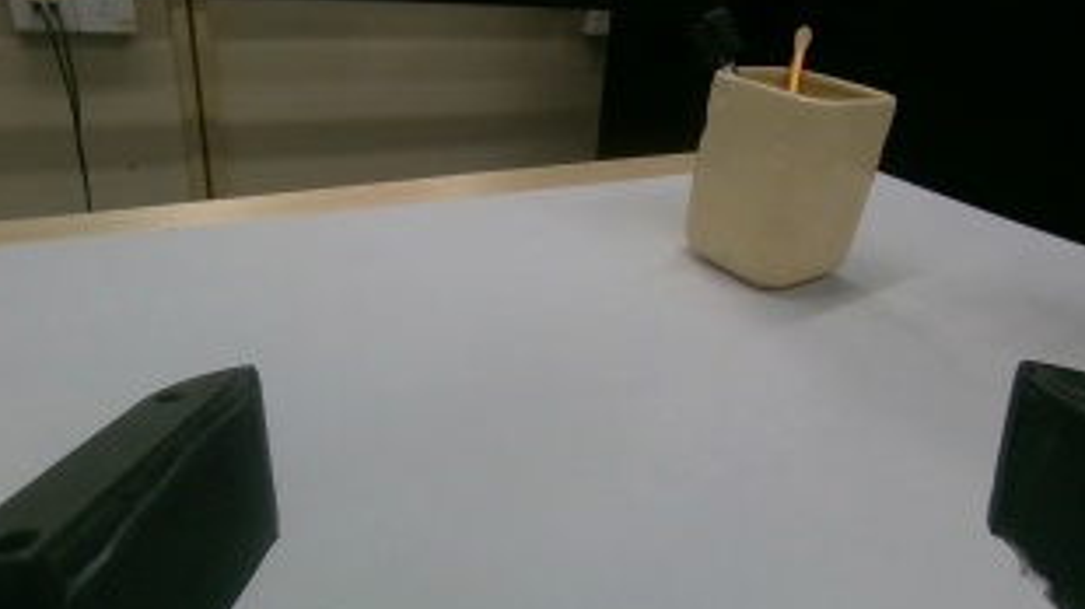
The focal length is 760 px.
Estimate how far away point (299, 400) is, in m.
0.296
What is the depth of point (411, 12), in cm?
155.2
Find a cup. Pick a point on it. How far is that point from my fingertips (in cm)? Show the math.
Where the fingertips would meet: at (627, 387), depth ~ 11.2 cm
Cup: at (785, 173), depth ~ 40.3 cm
Ahead = object depth - fingertip depth = 40.3 - 11.2 = 29.1 cm
Right of the fingertips ~ 11.2 cm
Down from the fingertips ~ -9.7 cm
Distance = sqrt(ahead**2 + right**2 + down**2) = sqrt(29.1**2 + 11.2**2 + (-9.7)**2) = 32.7 cm
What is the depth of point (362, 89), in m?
1.561
